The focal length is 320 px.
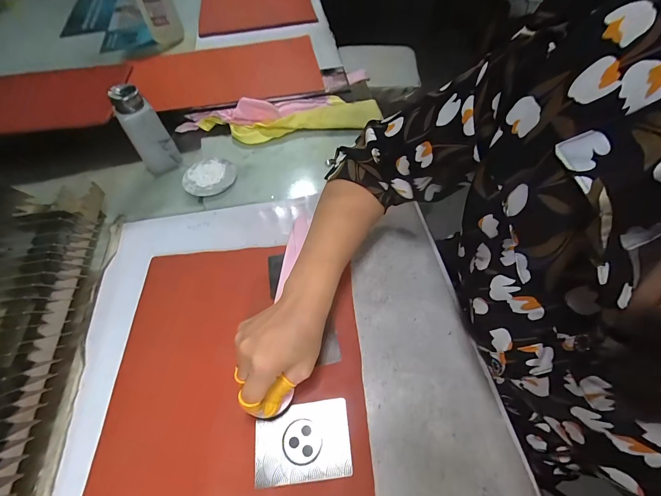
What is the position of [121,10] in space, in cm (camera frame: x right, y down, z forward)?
(-56.4, -64.1, 86.1)

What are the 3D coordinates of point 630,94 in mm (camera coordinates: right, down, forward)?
(157, -80, 166)

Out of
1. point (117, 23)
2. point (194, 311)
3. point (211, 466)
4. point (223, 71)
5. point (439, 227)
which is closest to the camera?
point (211, 466)

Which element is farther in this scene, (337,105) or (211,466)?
(337,105)

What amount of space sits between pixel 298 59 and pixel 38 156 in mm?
505

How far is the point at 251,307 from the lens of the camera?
381 millimetres

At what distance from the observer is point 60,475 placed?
0.30 meters

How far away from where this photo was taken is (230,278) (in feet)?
1.32

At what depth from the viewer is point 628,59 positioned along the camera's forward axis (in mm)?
164

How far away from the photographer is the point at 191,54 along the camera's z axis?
0.73m

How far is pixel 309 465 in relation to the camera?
0.29 meters

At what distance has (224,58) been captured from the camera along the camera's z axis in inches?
27.79

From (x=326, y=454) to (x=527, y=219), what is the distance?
0.26 metres

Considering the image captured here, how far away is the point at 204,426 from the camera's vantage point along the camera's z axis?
1.076 ft

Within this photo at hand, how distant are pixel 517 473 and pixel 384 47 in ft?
4.49

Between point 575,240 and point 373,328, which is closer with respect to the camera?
point 575,240

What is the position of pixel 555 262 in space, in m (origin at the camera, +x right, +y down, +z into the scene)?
(0.142, 0.009, 0.202)

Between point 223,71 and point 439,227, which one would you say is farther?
point 223,71

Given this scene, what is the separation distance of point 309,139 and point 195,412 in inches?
17.85

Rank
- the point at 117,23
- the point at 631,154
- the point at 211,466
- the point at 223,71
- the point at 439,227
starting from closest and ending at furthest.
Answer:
the point at 631,154 → the point at 211,466 → the point at 439,227 → the point at 223,71 → the point at 117,23

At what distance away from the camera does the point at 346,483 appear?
281mm

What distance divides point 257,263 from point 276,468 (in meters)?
0.22

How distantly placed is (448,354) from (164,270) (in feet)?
1.19
